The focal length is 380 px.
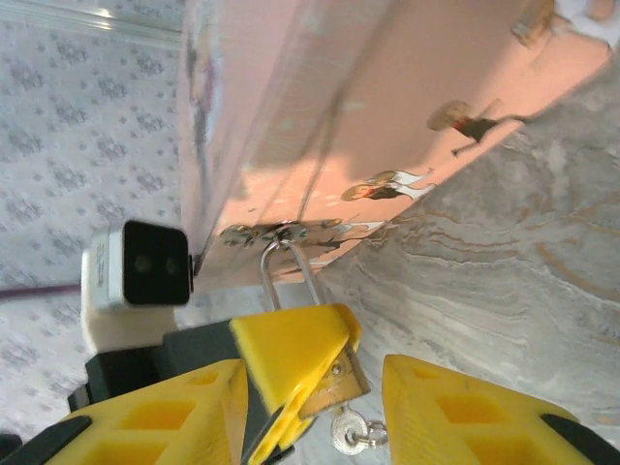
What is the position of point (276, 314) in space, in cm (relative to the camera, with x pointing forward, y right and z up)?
(13.4, -1.3, -2.9)

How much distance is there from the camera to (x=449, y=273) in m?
0.15

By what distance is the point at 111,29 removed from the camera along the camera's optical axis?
2.214 feet

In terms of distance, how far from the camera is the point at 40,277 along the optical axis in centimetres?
60.0

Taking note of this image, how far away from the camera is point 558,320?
112 millimetres

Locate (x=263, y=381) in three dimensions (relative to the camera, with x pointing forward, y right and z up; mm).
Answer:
(120, -15, -47)

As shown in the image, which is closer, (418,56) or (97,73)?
(418,56)

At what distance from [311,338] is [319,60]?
8.9 cm

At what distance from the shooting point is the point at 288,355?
0.13 metres

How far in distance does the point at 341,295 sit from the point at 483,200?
4.70 inches

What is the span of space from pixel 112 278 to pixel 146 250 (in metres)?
0.02

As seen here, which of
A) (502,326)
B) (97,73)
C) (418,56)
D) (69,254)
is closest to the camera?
(418,56)

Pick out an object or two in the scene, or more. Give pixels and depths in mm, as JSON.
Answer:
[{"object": "tiny greyish metal key", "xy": [349, 432], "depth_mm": 117}, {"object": "small brass-gold padlock", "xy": [334, 383], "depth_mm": 134}]

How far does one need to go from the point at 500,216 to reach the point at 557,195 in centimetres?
2.1

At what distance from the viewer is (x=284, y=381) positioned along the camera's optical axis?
0.397 feet

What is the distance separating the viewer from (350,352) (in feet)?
0.45

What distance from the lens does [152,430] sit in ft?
0.20
